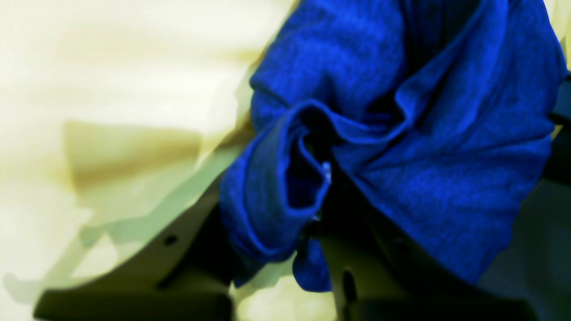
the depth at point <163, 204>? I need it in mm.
109 mm

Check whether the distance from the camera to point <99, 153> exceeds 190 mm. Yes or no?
No

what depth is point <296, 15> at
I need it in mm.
103 mm

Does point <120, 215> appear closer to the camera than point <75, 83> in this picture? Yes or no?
No

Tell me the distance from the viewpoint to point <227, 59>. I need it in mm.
101 mm

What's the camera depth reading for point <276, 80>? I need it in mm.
98 mm

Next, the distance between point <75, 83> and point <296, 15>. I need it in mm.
87 mm

